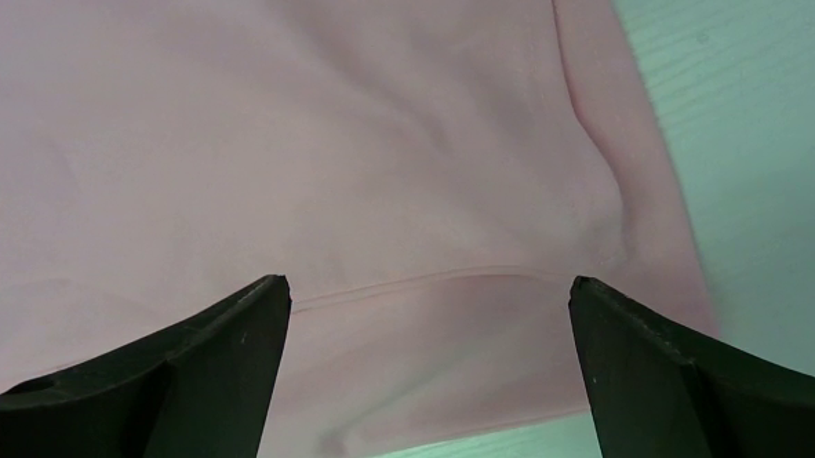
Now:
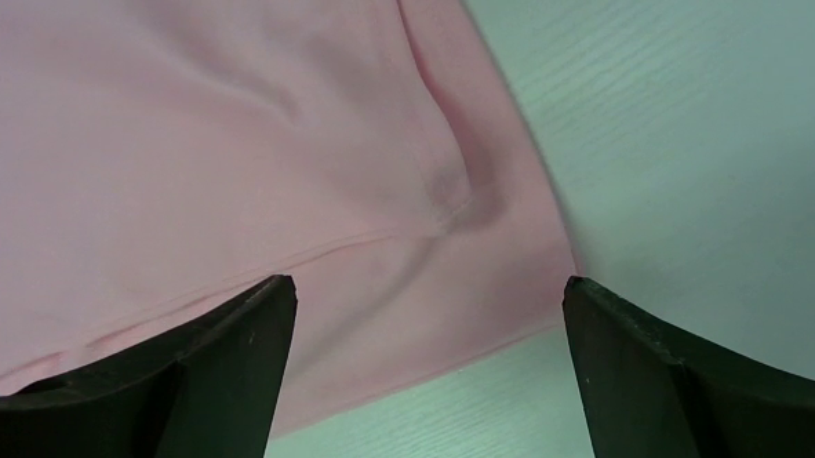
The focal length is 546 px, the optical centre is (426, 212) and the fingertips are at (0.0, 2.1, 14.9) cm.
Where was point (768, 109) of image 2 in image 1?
out of view
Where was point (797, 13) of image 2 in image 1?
out of view
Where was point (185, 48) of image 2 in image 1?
[317, 48]
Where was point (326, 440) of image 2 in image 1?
out of view
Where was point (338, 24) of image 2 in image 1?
[489, 44]
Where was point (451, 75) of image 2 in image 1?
[607, 115]
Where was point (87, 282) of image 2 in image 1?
[183, 276]
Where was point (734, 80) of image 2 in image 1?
out of view
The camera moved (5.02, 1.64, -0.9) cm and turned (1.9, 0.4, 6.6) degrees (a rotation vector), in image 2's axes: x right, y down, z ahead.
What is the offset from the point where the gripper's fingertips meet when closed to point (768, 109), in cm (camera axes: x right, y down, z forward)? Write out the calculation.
Same point in image 1: out of view, so can't triangulate
Estimated depth ≈ 19.2 cm
Right of the camera ≈ 12.2 cm
Down from the camera ≈ -3.7 cm
Offset = (right, down, depth) - fingertips = (12.2, -3.7, 19.2) - (0.0, 2.1, 14.9) = (12.2, -5.8, 4.3) cm
Between the fingers? no
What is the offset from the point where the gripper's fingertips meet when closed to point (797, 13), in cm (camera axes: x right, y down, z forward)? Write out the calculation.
Same point in image 1: out of view, so can't triangulate
Estimated depth ≈ 18.8 cm
Right of the camera ≈ 13.0 cm
Down from the camera ≈ -7.0 cm
Offset = (right, down, depth) - fingertips = (13.0, -7.0, 18.8) - (0.0, 2.1, 14.9) = (13.0, -9.1, 3.9) cm
Between the fingers? no
